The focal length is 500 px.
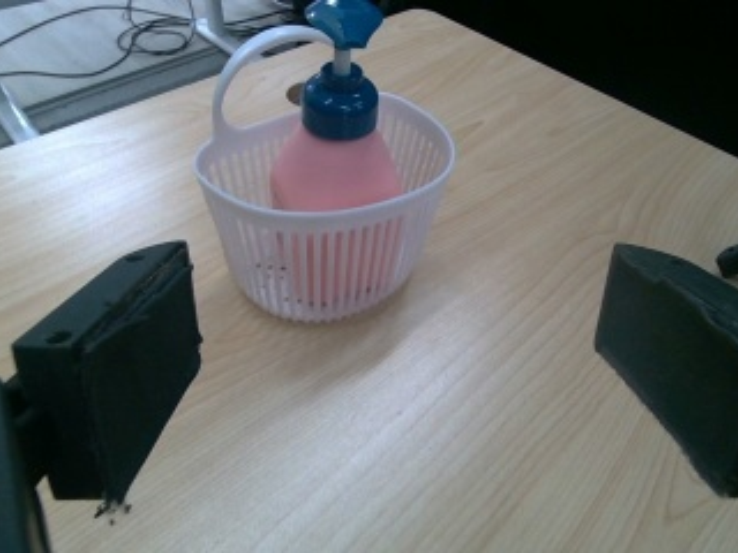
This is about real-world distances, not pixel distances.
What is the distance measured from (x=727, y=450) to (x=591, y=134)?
459 mm

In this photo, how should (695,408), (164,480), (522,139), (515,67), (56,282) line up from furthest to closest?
(515,67)
(522,139)
(56,282)
(164,480)
(695,408)

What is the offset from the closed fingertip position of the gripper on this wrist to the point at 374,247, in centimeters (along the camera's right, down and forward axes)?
(-0.1, -1.1, 15.9)

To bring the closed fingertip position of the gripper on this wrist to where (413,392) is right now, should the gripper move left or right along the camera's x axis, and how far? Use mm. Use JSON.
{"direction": "right", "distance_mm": 21}

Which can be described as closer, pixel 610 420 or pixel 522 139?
pixel 610 420

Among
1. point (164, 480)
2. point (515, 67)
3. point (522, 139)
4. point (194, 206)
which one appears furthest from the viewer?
point (515, 67)

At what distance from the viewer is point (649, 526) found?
248mm

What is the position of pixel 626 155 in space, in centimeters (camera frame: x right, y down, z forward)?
(23.4, -11.0, 45.5)

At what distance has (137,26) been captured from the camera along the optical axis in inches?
73.79

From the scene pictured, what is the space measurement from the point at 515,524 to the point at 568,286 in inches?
6.59

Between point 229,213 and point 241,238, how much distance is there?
17 mm

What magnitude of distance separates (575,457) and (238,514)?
0.176 meters

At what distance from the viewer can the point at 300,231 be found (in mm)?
243

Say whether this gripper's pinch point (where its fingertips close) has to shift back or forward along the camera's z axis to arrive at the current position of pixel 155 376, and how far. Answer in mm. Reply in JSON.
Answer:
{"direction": "back", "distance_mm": 24}

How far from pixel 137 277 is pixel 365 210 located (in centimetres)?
16.6

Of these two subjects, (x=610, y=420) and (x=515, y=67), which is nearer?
(x=610, y=420)

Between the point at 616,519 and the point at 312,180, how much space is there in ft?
0.746

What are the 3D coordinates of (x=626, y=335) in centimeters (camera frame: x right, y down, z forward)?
(4.9, 1.1, 9.5)

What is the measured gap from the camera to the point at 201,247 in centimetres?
34.5

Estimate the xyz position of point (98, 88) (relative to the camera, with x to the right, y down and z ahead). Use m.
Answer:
(-0.872, -0.605, 1.597)

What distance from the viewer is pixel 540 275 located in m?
0.351

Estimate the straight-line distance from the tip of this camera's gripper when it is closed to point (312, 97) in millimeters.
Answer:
154

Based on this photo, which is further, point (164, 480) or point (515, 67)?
point (515, 67)

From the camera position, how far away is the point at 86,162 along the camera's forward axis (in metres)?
0.395

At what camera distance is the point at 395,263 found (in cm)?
29.2

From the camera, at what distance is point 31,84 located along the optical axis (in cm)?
158.7

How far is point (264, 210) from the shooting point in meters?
0.235
